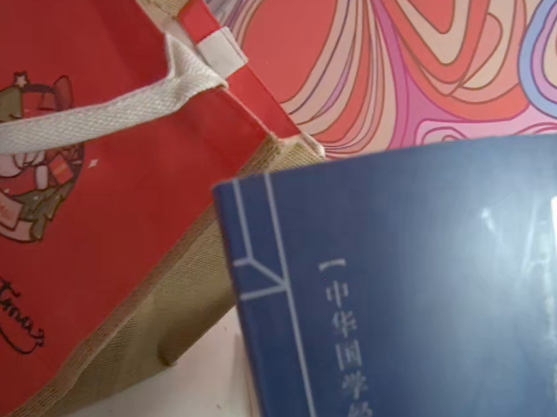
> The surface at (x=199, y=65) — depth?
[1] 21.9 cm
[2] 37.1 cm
[1]
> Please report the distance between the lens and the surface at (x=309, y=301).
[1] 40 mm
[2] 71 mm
[2]
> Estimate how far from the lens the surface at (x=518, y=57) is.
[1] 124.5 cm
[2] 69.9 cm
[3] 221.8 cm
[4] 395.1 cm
[2]
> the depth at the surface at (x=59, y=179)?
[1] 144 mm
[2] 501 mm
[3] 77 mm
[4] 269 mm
[4]
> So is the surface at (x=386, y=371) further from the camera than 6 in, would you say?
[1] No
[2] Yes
[1]
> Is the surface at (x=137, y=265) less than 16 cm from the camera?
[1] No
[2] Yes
[1]
